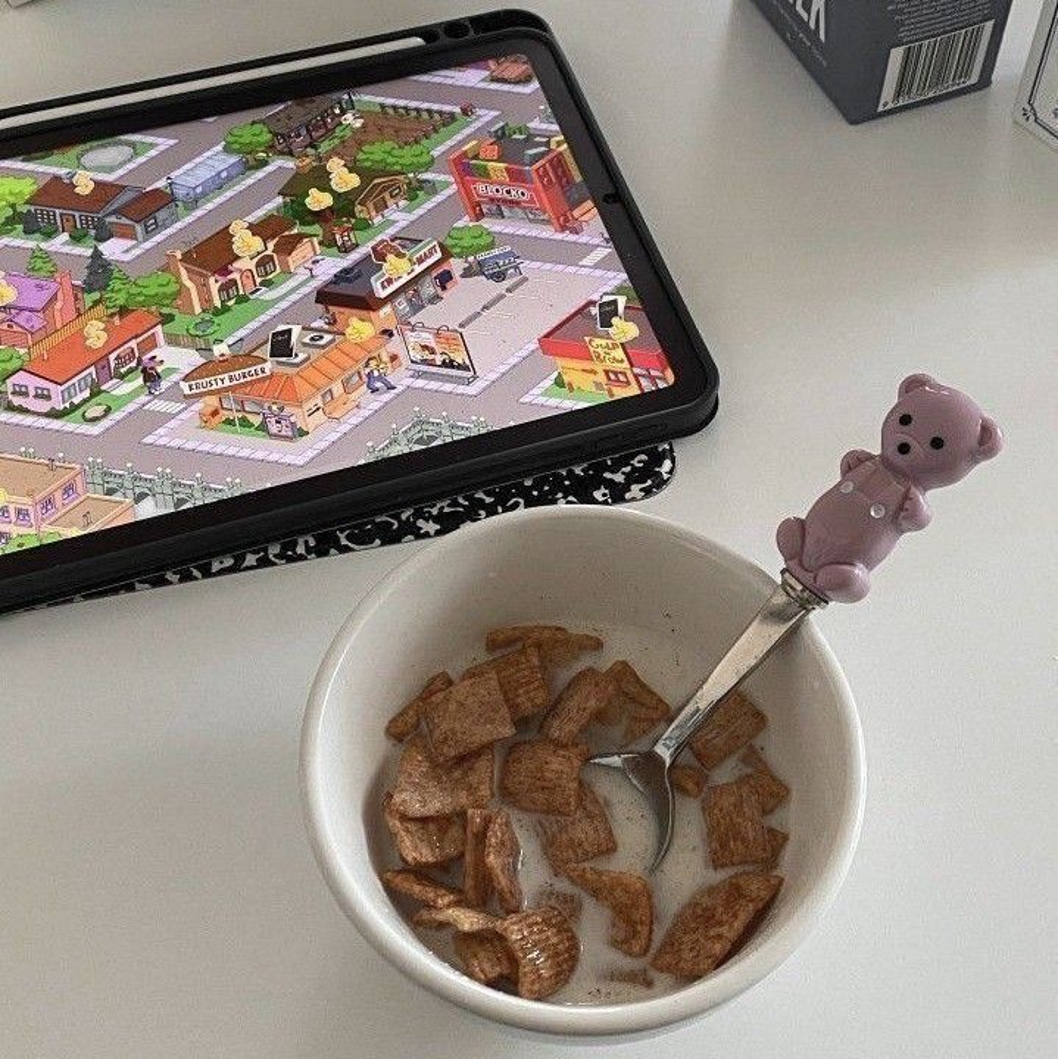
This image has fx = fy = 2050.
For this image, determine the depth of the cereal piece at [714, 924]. About 52.6 cm.
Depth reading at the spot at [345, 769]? About 53.6 cm.
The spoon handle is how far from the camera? About 53.6 cm.
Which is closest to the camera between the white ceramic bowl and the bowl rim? The bowl rim.
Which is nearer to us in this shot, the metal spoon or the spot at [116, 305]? The metal spoon.
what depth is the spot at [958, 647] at About 59.7 cm.
